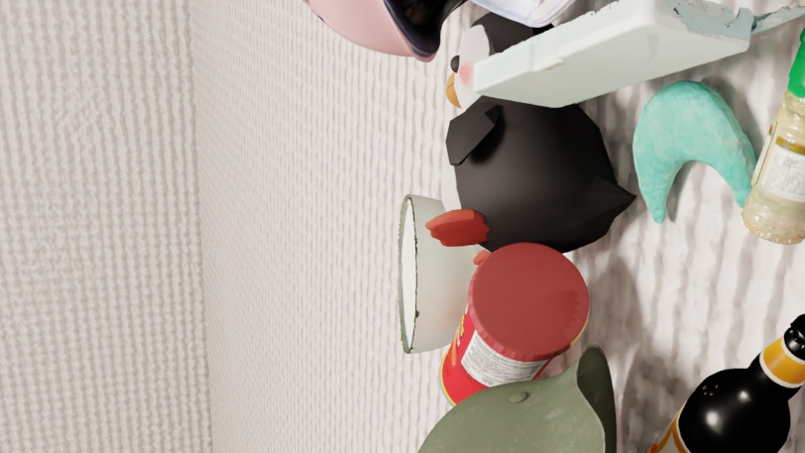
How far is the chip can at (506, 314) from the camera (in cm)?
73.0
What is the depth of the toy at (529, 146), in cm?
67.0
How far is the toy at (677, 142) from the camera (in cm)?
57.2
